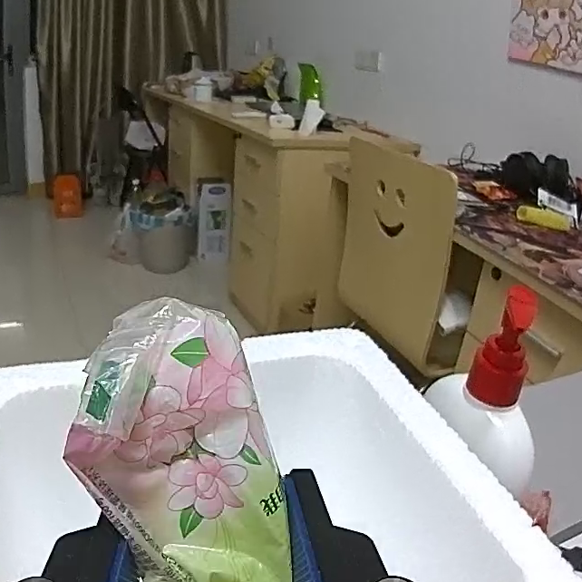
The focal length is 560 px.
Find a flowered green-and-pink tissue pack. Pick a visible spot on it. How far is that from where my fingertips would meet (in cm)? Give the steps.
Where the fingertips would meet: pixel (210, 486), depth ≈ 13.1 cm
Flowered green-and-pink tissue pack: pixel (169, 448), depth ≈ 10.1 cm
Forward = object depth - fingertip depth = 10.1 - 13.1 = -3.0 cm
Right of the fingertips ≈ -0.7 cm
Down from the fingertips ≈ -1.5 cm
Distance = √(forward² + right² + down²) = √((-3.0)² + (-0.7)² + (-1.5)²) = 3.4 cm
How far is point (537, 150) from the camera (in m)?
1.327
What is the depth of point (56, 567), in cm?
8.8
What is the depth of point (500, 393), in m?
0.230
